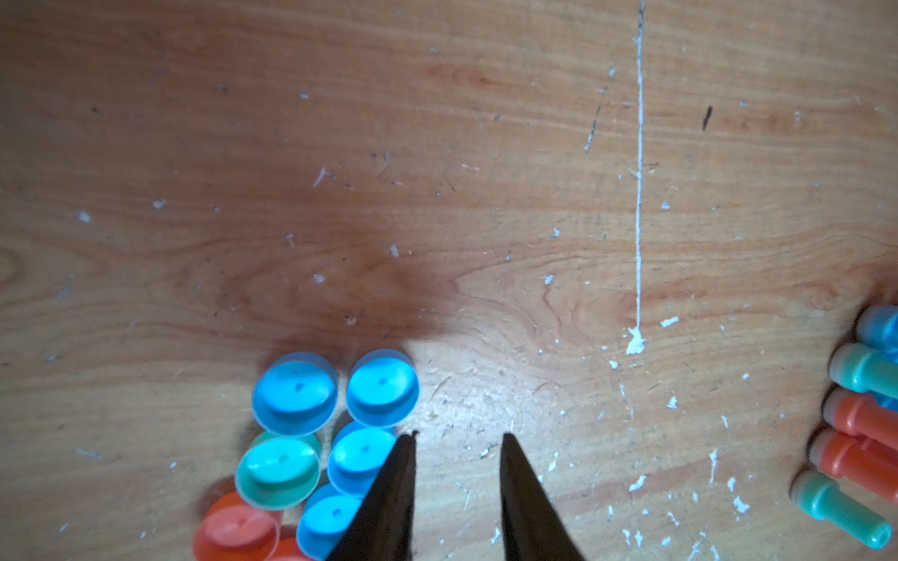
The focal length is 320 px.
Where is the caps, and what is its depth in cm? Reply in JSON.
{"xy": [310, 437], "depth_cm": 11.5}
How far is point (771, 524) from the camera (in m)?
0.21
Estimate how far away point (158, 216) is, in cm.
9.3
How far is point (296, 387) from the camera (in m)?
0.11
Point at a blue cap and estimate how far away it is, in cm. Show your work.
Location: (360, 458)
Edges: (340, 491), (372, 428)
Span in pixels = sqrt((372 - 340)**2 + (491 - 428)**2) = 71 px
Real span ~ 2.5 cm
Distance = focal length * real span / span in pixels = 320 * 2.5 / 71 = 11.3 cm
